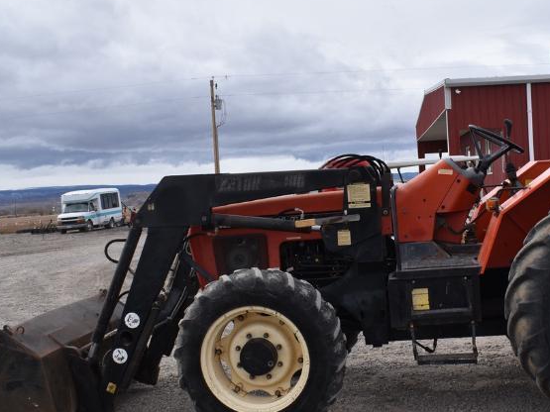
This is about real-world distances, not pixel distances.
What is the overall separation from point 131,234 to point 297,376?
4.36ft

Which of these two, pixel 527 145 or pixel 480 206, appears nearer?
pixel 480 206

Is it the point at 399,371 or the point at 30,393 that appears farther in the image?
the point at 399,371

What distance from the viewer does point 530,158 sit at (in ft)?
61.5

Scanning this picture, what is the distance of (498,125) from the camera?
60.5 feet

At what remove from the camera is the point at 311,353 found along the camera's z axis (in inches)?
168

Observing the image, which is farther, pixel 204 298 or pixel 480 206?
pixel 480 206

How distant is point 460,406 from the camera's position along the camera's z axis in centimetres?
468

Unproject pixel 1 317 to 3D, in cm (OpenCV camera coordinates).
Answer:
(-371, 153, 1089)

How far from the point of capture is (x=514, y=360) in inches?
227

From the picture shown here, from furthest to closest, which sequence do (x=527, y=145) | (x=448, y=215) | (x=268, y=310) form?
(x=527, y=145) > (x=448, y=215) > (x=268, y=310)

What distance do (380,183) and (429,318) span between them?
95cm

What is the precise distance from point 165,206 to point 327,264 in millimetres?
1105

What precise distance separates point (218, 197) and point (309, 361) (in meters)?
1.20

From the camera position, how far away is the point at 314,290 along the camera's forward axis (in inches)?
171

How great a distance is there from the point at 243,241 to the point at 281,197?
0.40m

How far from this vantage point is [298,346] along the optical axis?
438cm

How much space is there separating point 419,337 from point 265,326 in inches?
38.5

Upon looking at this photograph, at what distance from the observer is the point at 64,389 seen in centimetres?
475

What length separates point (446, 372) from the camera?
560 centimetres

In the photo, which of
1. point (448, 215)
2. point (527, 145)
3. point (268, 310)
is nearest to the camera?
point (268, 310)

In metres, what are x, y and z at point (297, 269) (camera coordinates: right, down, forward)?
(0.15, 0.42, 5.10)

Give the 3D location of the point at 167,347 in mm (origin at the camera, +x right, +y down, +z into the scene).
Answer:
(-681, 905, 5004)
